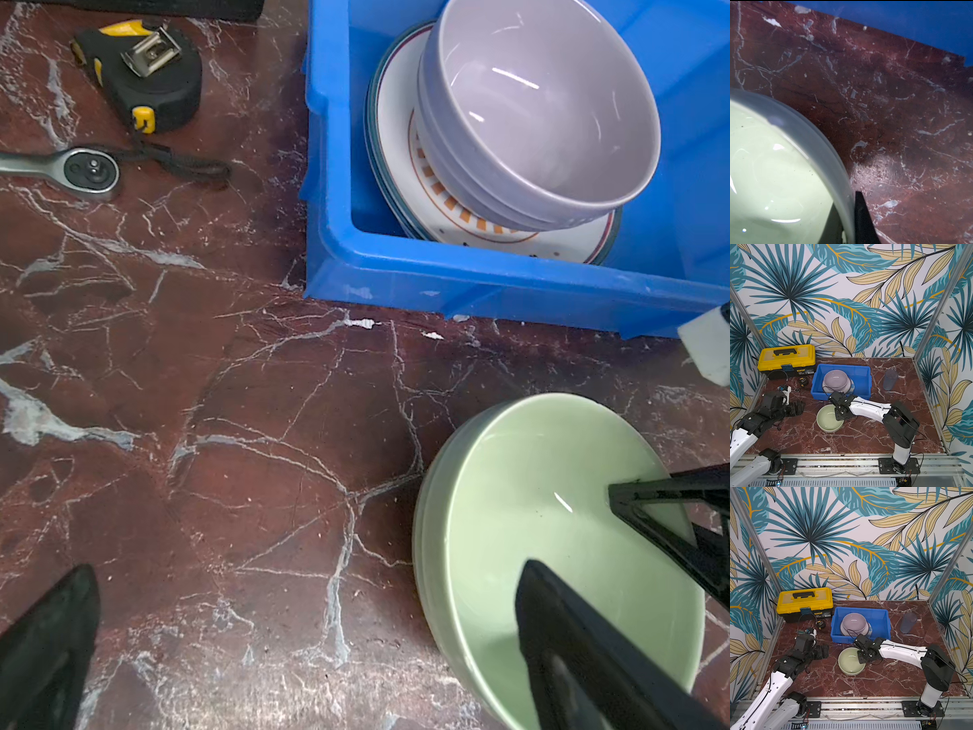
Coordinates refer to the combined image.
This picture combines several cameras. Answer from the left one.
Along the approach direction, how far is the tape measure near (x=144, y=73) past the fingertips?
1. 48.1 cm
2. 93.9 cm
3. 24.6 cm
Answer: 3
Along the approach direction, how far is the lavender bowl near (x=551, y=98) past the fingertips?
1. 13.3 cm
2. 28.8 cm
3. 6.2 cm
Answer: 2
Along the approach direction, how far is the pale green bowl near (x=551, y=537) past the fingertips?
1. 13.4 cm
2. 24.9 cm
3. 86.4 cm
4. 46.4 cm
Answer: 1
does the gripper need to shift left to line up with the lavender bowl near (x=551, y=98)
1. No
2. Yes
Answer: 1
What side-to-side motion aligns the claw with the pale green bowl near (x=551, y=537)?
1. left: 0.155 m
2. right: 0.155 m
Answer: 2
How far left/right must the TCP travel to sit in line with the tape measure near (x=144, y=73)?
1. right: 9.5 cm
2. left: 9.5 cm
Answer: 2
